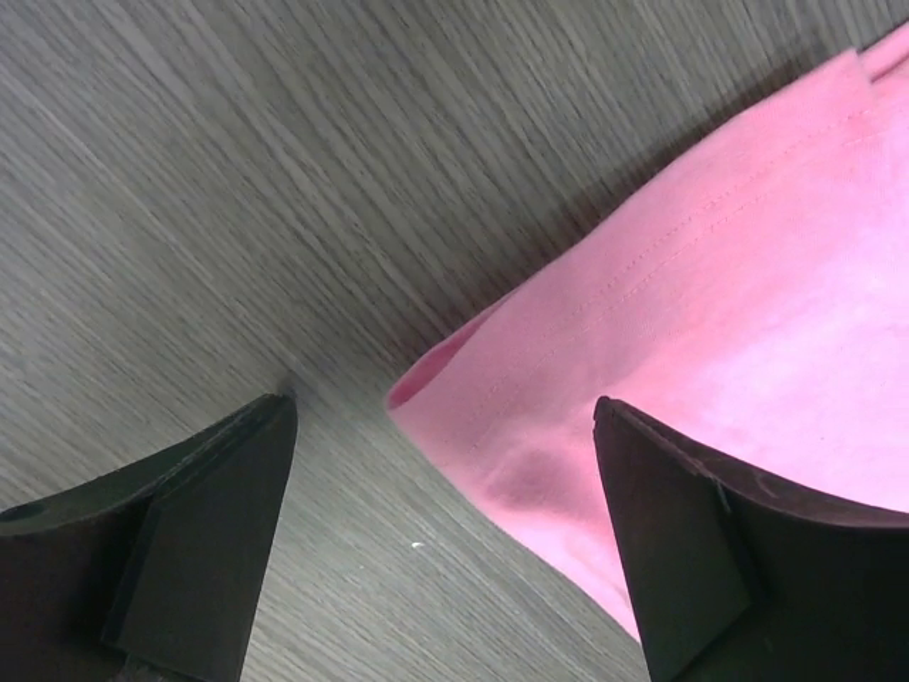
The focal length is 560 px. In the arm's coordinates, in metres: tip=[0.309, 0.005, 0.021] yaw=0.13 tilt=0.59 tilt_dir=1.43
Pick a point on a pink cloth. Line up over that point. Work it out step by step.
Pink cloth: pixel (733, 304)
Where the gripper would land: (443, 412)
Offset right in the picture ≈ 0.087 m
Offset up in the picture ≈ 0.025 m
Picture right, in the arm's axes = (cos(yaw), sin(yaw)) = (cos(0.13), sin(0.13)) = (0.992, 0.130)
Picture up, in the arm's axes = (-sin(yaw), cos(yaw)) = (-0.130, 0.992)
Move = offset right * picture right + offset up * picture up = 0.087 * (0.992, 0.130) + 0.025 * (-0.130, 0.992) = (0.083, 0.036) m
Goal = tip + move = (0.309, 0.005) + (0.083, 0.036) = (0.392, 0.041) m
Length of the move = sqrt(0.083^2 + 0.036^2) = 0.090 m
Lined up before the move (within 0.02 m)? 0.090 >= 0.02, so no
